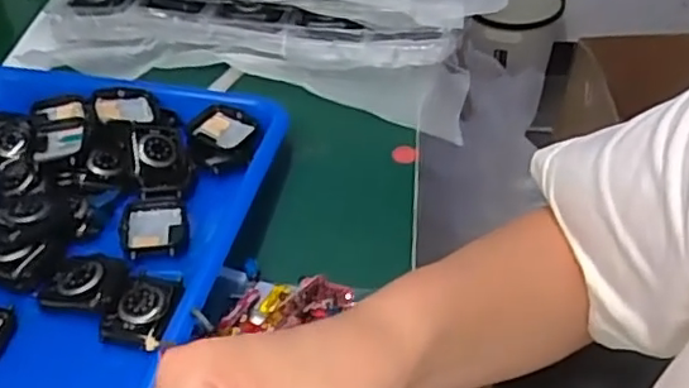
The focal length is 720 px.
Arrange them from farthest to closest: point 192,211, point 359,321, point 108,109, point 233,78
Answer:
point 233,78 > point 108,109 > point 192,211 > point 359,321

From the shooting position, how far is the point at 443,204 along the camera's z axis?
2.726 feet

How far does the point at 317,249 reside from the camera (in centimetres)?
47.5

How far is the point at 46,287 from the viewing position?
0.385 meters

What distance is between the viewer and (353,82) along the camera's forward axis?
51.2 centimetres

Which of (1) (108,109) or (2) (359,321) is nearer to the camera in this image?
(2) (359,321)

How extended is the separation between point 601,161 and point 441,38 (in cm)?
19.5

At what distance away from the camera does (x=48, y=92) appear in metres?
0.508

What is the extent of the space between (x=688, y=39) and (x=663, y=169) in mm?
675

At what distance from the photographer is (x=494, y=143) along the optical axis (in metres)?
0.876

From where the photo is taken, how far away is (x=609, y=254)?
1.100ft

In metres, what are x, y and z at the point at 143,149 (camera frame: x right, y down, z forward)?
(-0.123, -0.027, 0.444)

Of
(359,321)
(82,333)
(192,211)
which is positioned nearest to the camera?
(359,321)

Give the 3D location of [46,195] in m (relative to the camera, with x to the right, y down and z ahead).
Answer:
(-0.175, 0.001, 0.426)

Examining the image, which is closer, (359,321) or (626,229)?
(359,321)

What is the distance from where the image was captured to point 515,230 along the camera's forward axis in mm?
376

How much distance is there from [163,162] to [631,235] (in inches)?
10.77

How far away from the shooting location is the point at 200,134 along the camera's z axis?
47.3 cm

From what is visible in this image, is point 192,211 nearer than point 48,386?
No

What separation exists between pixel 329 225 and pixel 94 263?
5.97 inches

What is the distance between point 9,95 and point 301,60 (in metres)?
0.205

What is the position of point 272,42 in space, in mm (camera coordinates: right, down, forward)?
(-53, -111, 529)

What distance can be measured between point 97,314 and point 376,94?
240 millimetres
